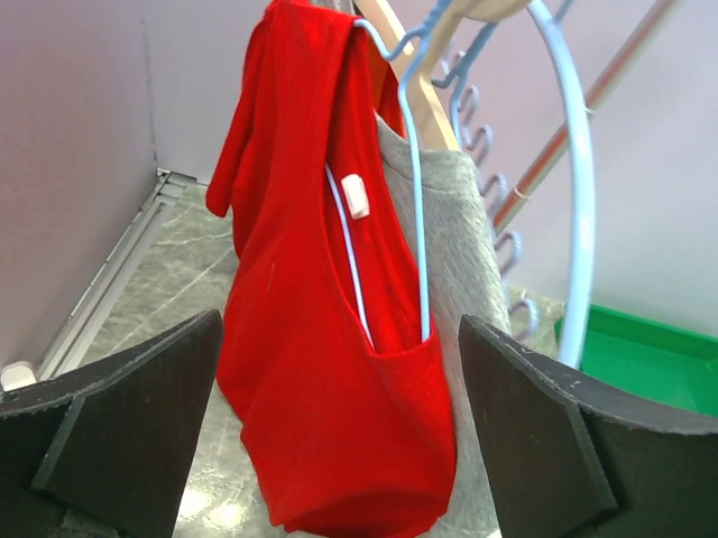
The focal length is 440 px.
Input: What depth does the camera see the grey garment near (465, 279) at, in cm?
Output: 20.4 cm
Input: Does the end effector have to travel left to line up with the grey garment near (465, 279)?
Output: no
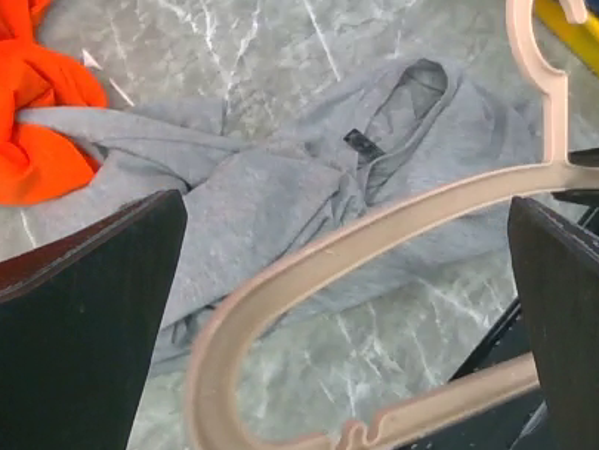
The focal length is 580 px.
Input: What depth does the camera see the grey garment near (259, 199) at, in cm?
Output: 42.3 cm
Input: Does the end effector have to travel left to line up with the grey garment near (259, 199)?
Output: yes
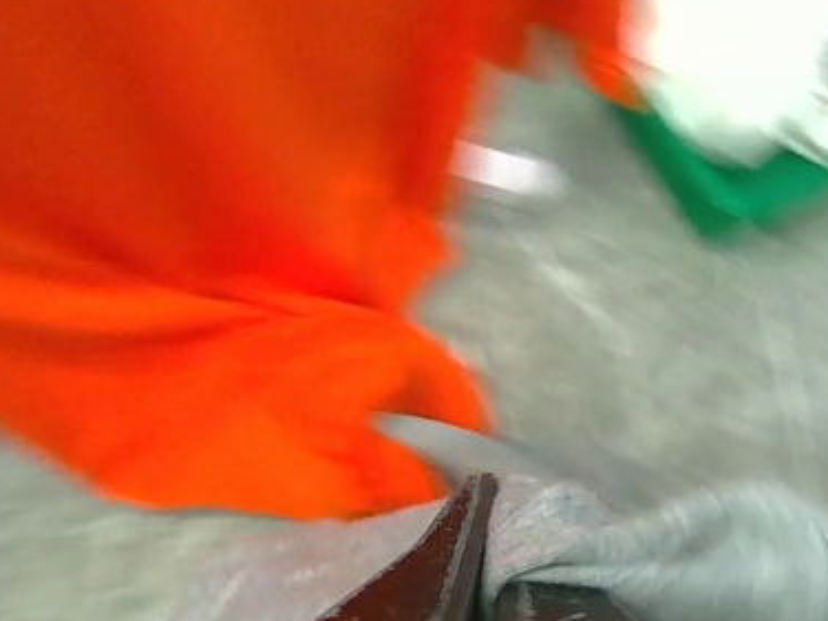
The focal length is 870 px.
Input: What depth does the camera see the orange cloth near (155, 100) at, in cm?
Output: 34.3 cm
Input: Does the end effector have to travel left to line up with the orange cloth near (155, 100)?
Output: yes
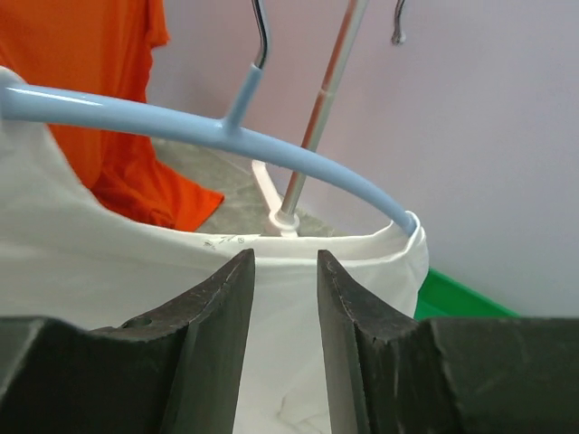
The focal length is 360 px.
Input: What depth does the camera see the orange cloth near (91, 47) at, in cm?
Output: 37.6 cm
Input: Does the end effector have to travel left to line up with the orange cloth?
Output: yes
